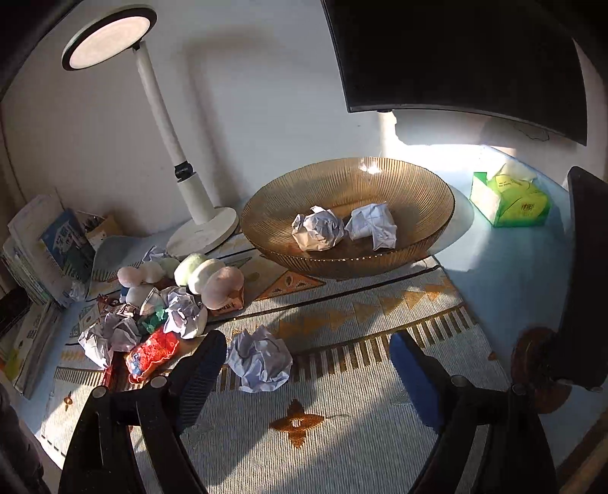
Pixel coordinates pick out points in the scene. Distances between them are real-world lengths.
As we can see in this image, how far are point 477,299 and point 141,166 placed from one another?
645 mm

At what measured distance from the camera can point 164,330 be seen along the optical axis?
21.7 cm

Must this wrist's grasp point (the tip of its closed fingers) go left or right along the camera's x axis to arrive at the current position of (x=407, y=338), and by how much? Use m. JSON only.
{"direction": "right", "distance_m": 0.045}

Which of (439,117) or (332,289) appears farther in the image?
(439,117)

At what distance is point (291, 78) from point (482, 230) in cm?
42.0

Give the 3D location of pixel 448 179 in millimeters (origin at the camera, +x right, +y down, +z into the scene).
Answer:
(304, -191, 407)

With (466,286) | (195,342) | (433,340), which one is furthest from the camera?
(195,342)

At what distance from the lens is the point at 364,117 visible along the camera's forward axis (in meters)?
0.39

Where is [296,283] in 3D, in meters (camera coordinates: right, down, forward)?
(-0.012, 0.017, 0.279)

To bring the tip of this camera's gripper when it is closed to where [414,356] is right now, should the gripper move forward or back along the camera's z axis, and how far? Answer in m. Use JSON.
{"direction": "back", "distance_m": 0.044}

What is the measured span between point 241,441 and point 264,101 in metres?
0.51

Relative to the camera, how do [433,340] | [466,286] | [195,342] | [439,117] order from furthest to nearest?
[439,117], [195,342], [466,286], [433,340]

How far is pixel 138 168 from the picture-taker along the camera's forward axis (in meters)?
0.40

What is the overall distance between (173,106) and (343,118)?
34.8 centimetres

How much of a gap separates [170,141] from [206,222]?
0.18 metres

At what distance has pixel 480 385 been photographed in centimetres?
13.8

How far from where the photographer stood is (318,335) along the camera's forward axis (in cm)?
21.9

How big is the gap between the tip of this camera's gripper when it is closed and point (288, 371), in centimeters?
6.8

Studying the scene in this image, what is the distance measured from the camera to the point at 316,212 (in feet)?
0.93

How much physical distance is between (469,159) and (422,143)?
15.7cm

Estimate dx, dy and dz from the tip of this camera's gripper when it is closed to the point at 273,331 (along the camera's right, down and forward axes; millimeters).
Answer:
(-35, 28, 105)

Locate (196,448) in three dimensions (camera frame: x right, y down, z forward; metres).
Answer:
(-0.100, 0.162, 0.147)

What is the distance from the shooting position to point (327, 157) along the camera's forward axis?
17.64 inches

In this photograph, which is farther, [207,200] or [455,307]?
[207,200]

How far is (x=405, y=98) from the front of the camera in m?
0.28

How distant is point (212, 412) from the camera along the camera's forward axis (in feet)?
0.58
